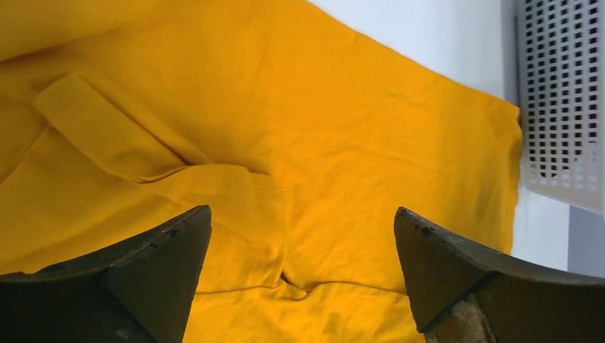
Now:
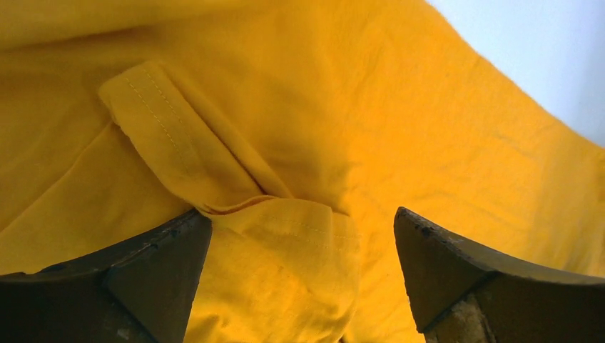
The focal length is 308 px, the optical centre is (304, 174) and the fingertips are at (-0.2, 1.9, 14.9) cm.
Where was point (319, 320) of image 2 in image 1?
[260, 264]
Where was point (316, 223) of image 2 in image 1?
[237, 181]
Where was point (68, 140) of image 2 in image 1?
[17, 142]
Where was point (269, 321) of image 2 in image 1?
[218, 271]
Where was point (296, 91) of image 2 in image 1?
[202, 82]
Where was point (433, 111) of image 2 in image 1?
[327, 82]
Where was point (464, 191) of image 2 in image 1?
[371, 143]
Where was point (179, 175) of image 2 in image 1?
[110, 158]
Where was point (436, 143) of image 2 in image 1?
[336, 107]
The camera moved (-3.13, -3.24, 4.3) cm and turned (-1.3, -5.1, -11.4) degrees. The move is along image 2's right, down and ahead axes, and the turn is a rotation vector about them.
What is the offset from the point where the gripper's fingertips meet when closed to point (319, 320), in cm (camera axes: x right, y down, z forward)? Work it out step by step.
In image 1: (260, 264)
Lens distortion: small
Corrected for the turn = (260, 264) rotated by (1.3, 5.1, 11.4) degrees = (272, 248)
Shift in y = 248 - 320 = -72 px
Pixels from centre = 248 - 174 = 74 px
Depth = (focal length * move down - pixels from centre * move ahead) / shift = (308 * (-3.24) - 74 * 4.3) / (-72) = (-997.92 - 318.2) / (-72) = -1316.12 / (-72) = 18.3 cm
Right of the camera = (x - centre x) * depth / focal length = (319 - 304) * 18.3 / 308 = 0.9 cm
Down from the camera = (y - centre y) * depth / focal length = (320 - 174) * 18.3 / 308 = 8.7 cm
From the fingertips = (right, down, depth) - fingertips = (0.9, 8.7, 18.3) - (-0.2, 1.9, 14.9) = (1.1, 6.8, 3.4) cm
Between the fingers? no
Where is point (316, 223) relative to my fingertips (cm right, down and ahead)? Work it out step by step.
In image 1: (237, 181)
Lens distortion: small
Corrected for the turn = (237, 181) rotated by (1.3, 5.1, 11.4) degrees = (266, 164)
Shift in y = 164 - 223 = -59 px
Pixels from centre = 164 - 174 = -10 px
Depth = (focal length * move down - pixels from centre * move ahead) / shift = (308 * (-3.24) - (-10) * 4.3) / (-59) = (-997.92 - (-43)) / (-59) = -954.92 / (-59) = 16.2 cm
Right of the camera = (x - centre x) * depth / focal length = (316 - 304) * 16.2 / 308 = 0.6 cm
Down from the camera = (y - centre y) * depth / focal length = (223 - 174) * 16.2 / 308 = 2.6 cm
From the fingertips = (right, down, depth) - fingertips = (0.6, 2.6, 16.2) - (-0.2, 1.9, 14.9) = (0.8, 0.7, 1.3) cm
Between the fingers? maybe
